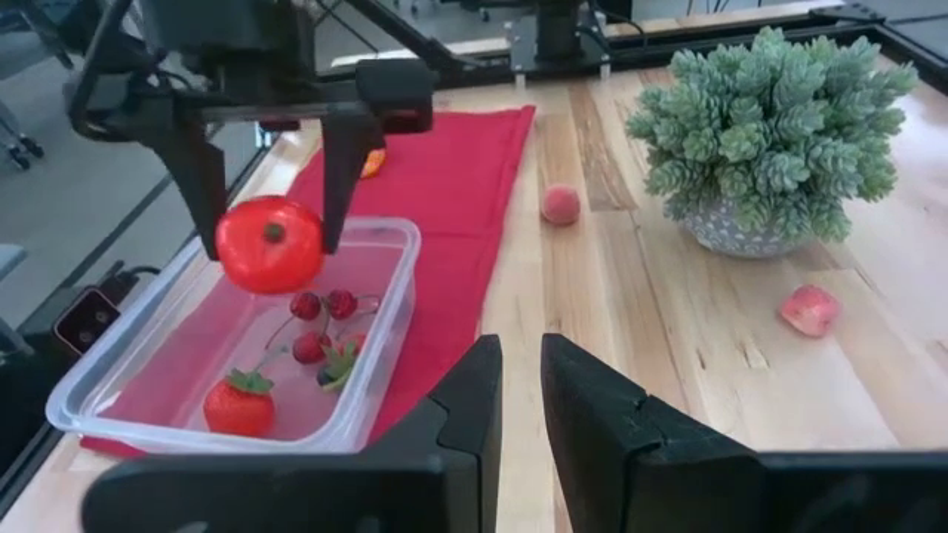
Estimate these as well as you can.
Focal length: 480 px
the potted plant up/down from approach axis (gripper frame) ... 1.5 inches up
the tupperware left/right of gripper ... left
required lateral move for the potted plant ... right
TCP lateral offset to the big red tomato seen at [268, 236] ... 4.7 inches left
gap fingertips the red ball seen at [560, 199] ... 11.8 inches
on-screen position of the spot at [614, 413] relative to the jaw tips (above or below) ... below
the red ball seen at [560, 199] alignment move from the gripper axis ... 2.3 inches right, 1.2 inches down
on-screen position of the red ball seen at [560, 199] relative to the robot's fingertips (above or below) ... above
